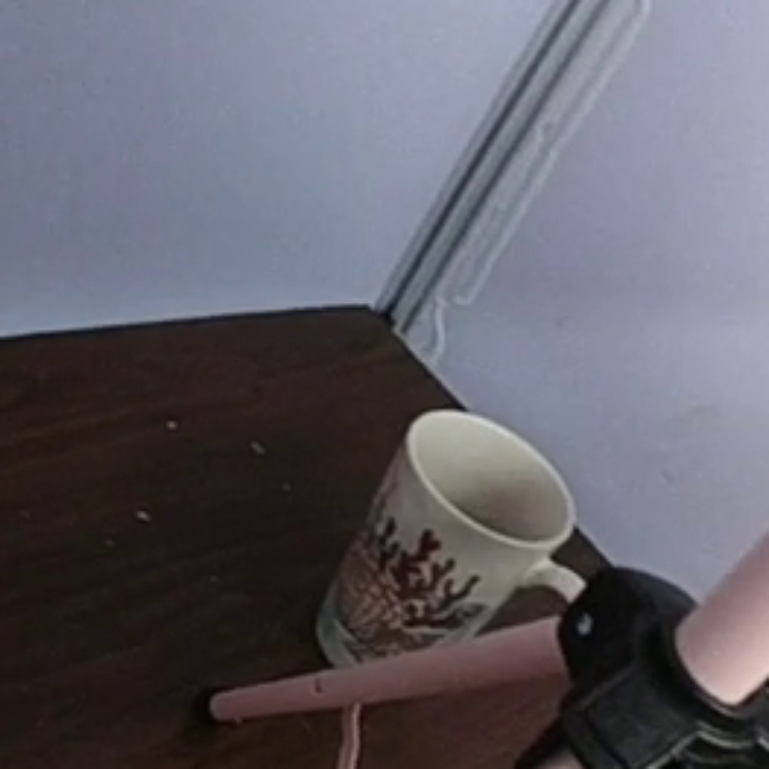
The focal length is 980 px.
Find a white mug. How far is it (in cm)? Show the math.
Position in the image: (445, 545)
Opposite edges: (350, 548), (569, 497)
Size in pixels = √((569 - 350)² + (548 - 497)²) = 225 px
True size ≈ 11.3 cm
Depth = focal length × true size / size in pixels = 980 × 11.3 / 225 = 49.2 cm
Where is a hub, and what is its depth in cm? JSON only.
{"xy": [679, 726], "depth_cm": 16.6}
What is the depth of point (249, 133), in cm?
61.2
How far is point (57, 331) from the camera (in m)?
0.605
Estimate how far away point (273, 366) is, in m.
0.703
